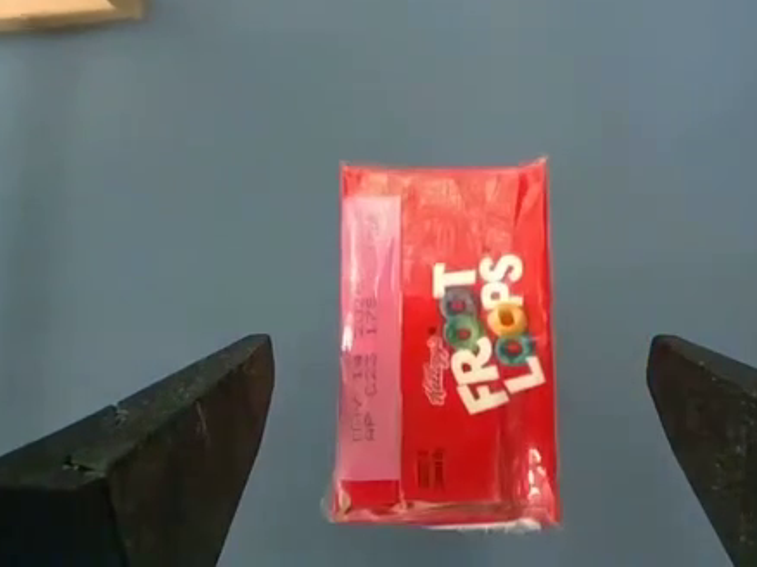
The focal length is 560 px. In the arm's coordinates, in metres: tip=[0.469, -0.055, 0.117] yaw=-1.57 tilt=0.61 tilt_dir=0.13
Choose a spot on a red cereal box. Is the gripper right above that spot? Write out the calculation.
Red cereal box: pixel (448, 438)
Where the gripper would land: (464, 358)
Offset right in the image ≈ -0.003 m
Offset up in the image ≈ -0.015 m
Image right, in the arm's axes = (cos(yaw), sin(yaw)) = (cos(-1.57), sin(-1.57)) = (0.001, -1.000)
Image up, in the arm's axes = (-sin(yaw), cos(yaw)) = (1.000, 0.001)
Move = offset right · image right + offset up · image up = -0.003 · (0.001, -1.000) + (-0.015) · (1.000, 0.001) = (-0.015, 0.003) m
Goal = tip + move = (0.469, -0.055) + (-0.015, 0.003) = (0.454, -0.052) m
Length of the move = √((-0.015)² + 0.003²) = 0.015 m
Lined up (within 0.02 m)? 0.015 < 0.02, so yes
